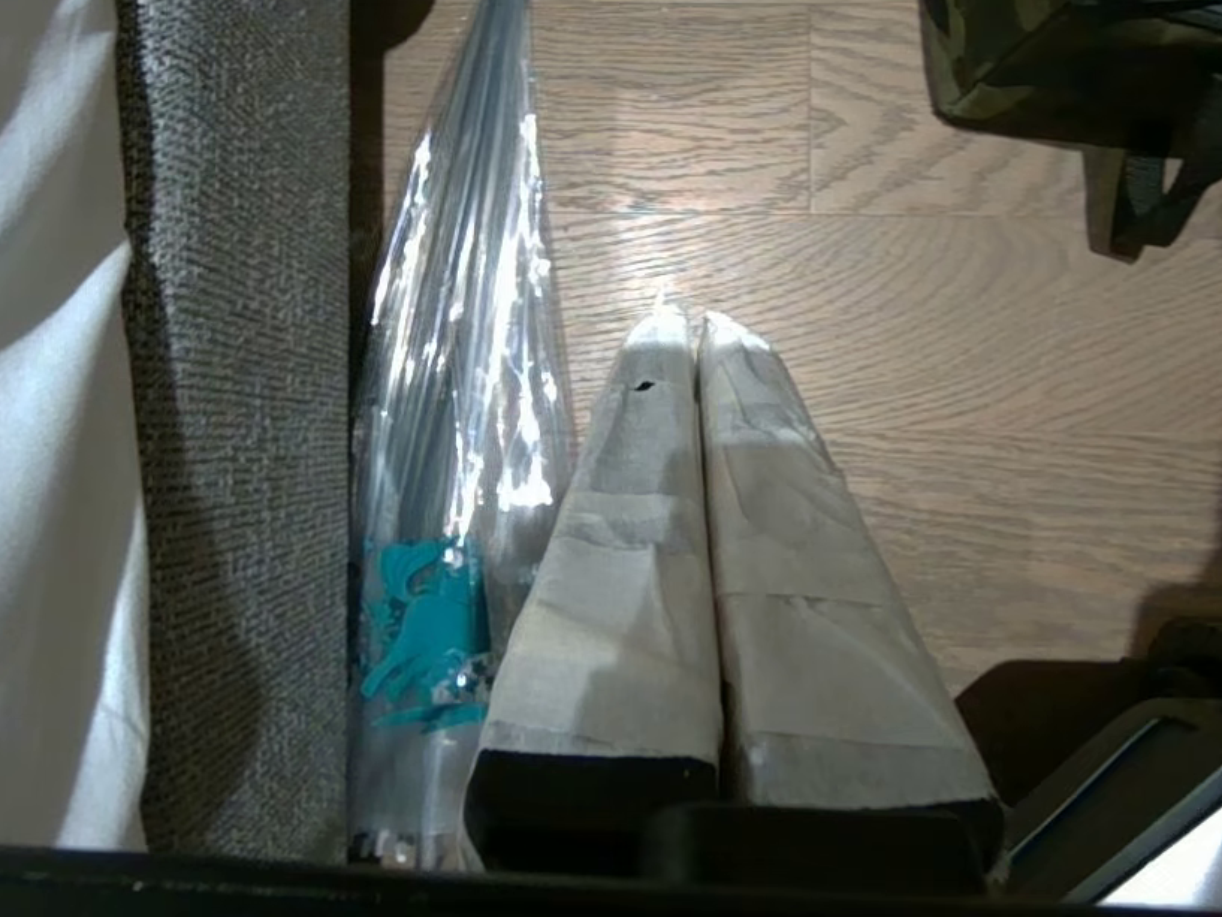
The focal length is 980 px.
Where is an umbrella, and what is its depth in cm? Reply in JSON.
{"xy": [461, 433], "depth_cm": 52.2}
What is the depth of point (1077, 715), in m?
0.58
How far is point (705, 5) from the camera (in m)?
0.60
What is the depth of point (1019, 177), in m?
0.59
